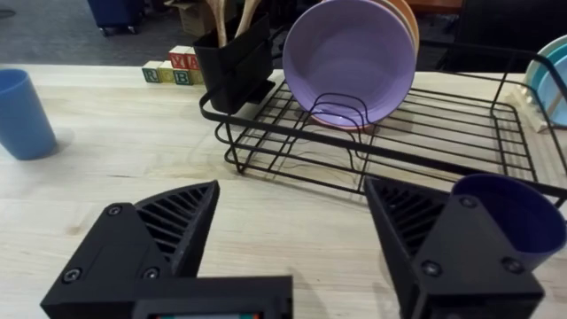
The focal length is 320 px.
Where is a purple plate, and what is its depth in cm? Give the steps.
Position in the image: (349, 61)
Edges: (283, 64), (415, 64)
Size in pixels = 415 - 283 = 132 px
True size ~ 17.3 cm
Distance from the camera = focal length * true size / size in pixels = 320 * 17.3 / 132 = 41.9 cm
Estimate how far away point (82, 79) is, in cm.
61.9
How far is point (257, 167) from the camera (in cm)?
41.2
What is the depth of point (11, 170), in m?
0.42
